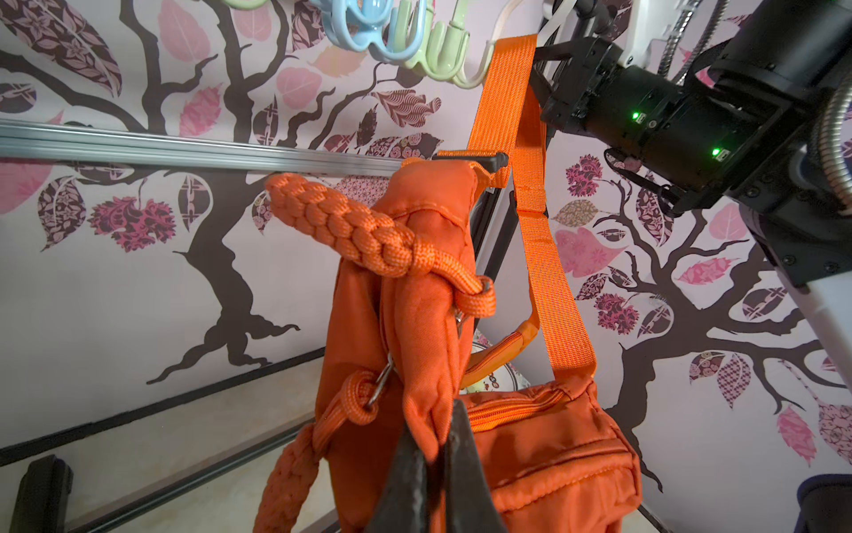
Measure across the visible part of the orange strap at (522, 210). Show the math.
Real size ≈ 27.8 cm
Opposite edges: (493, 53), (552, 367)
Size in pixels = √((552 - 493)² + (367 - 53)²) = 319 px
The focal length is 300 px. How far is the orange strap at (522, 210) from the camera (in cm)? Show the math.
Distance from the camera = focal length × real size / size in pixels = 300 × 27.8 / 319 = 26.1 cm
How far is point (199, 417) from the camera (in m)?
0.511
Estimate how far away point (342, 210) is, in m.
0.083
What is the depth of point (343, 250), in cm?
8.6
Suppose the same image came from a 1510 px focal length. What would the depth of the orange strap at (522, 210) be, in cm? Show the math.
Distance from the camera = focal length × real size / size in pixels = 1510 × 27.8 / 319 = 131.6 cm
